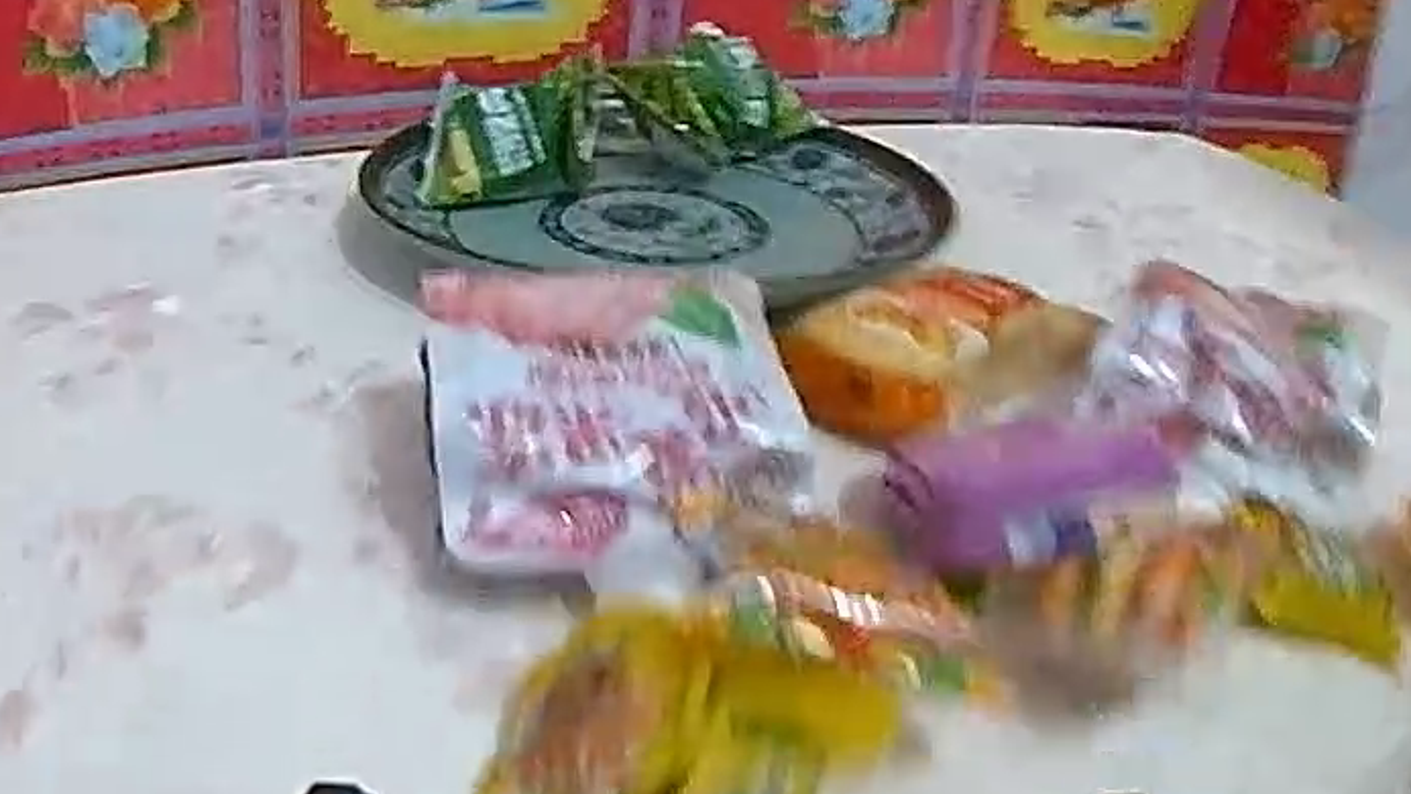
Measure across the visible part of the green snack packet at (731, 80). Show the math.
Physical size ≈ 4.7 cm
Edges: (693, 29), (777, 141)
Apparent size = √((777 − 693)² + (141 − 29)²) = 140 px
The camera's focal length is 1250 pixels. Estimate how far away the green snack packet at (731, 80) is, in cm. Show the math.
Distance from the camera = focal length × physical size / apparent size = 1250 × 4.7 / 140 = 42.0 cm
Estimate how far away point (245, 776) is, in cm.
17.7
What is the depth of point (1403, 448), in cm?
29.7
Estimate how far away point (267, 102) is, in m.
0.415
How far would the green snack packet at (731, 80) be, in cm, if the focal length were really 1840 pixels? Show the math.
Distance from the camera = focal length × physical size / apparent size = 1840 × 4.7 / 140 = 61.8 cm
